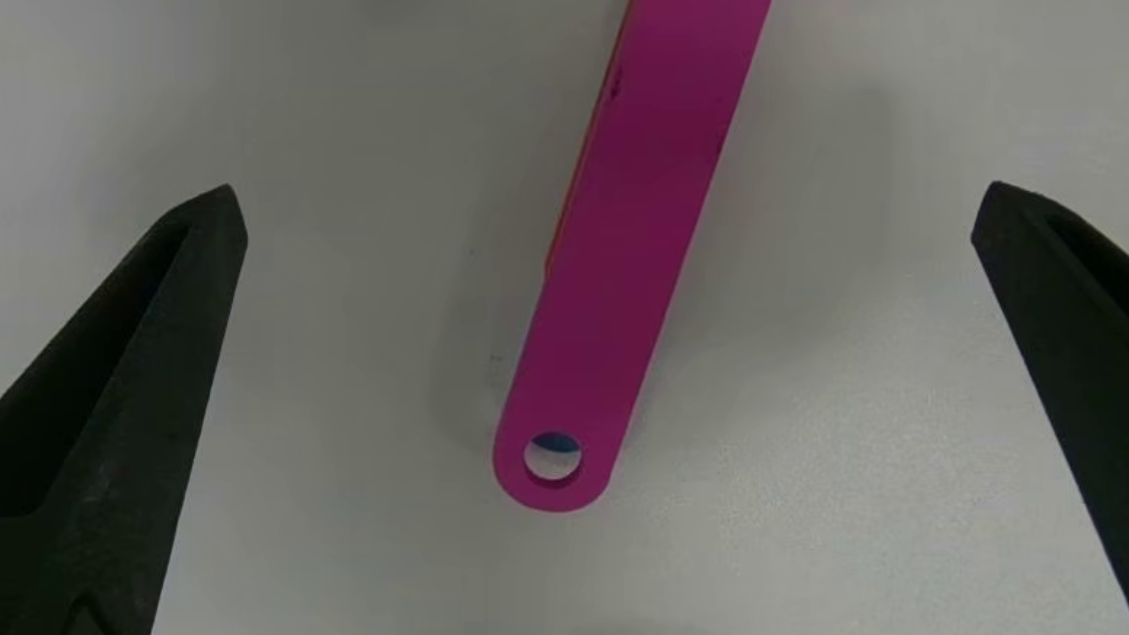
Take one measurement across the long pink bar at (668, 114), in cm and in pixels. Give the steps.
Actual size ≈ 2.0 cm
Opposite edges: (600, 92), (726, 133)
Apparent size = √((726 - 600)² + (133 - 92)²) = 133 px
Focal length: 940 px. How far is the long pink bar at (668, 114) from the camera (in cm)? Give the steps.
Distance = focal length · actual size / apparent size = 940 · 2.0 / 133 = 14.1 cm
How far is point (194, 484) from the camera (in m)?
0.163
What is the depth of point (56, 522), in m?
0.073
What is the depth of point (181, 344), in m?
0.101
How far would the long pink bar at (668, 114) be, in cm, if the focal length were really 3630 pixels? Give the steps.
Distance = focal length · actual size / apparent size = 3630 · 2.0 / 133 = 54.6 cm
